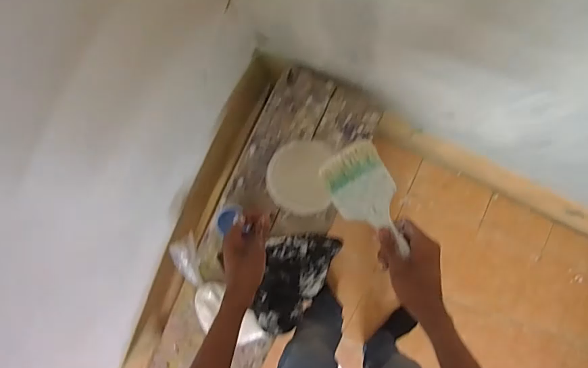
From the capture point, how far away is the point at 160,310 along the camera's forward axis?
3.944 ft

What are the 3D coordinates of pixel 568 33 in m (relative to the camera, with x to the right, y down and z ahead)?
(0.275, -0.149, 0.333)

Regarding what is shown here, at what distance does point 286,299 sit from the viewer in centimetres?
92.2

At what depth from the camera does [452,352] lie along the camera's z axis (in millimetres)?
453

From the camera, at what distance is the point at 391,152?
56.20 inches

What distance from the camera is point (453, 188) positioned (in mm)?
1401

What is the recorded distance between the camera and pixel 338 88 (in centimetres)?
94.0

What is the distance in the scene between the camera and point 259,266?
60.4 centimetres

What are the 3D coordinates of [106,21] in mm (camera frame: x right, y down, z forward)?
(-217, -175, 411)

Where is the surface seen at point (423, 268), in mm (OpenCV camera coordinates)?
(155, 105, 483)

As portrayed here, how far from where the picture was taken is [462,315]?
55.06 inches

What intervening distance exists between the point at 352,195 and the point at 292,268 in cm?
46.4

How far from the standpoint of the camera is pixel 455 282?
4.632 ft
